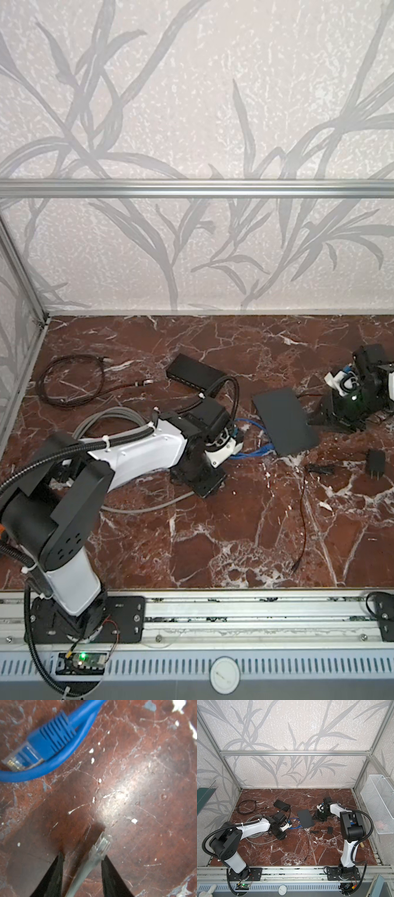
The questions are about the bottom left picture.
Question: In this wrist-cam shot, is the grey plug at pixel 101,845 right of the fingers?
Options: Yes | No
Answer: Yes

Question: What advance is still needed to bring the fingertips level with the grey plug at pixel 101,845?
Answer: 7 mm

